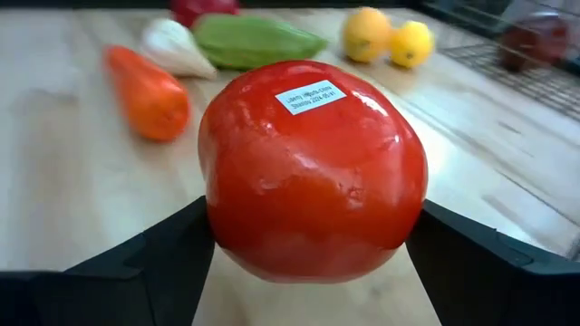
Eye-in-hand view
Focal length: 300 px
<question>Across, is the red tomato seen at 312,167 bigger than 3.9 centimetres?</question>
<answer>Yes.</answer>
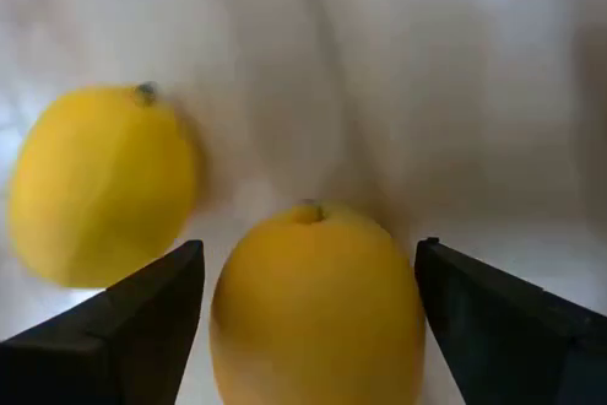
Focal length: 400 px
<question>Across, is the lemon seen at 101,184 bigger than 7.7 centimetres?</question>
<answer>No.</answer>
